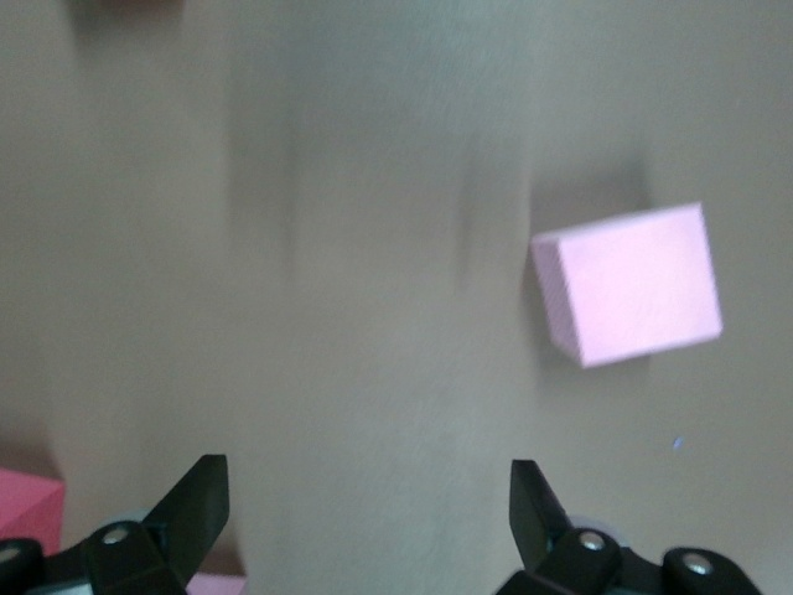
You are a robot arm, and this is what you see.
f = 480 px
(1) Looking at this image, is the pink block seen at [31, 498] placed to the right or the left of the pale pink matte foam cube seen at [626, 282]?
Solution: Left.
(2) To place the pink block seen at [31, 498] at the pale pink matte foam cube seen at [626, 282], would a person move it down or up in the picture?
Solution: Up.
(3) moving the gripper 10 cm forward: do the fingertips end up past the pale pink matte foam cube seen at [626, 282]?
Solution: Yes.
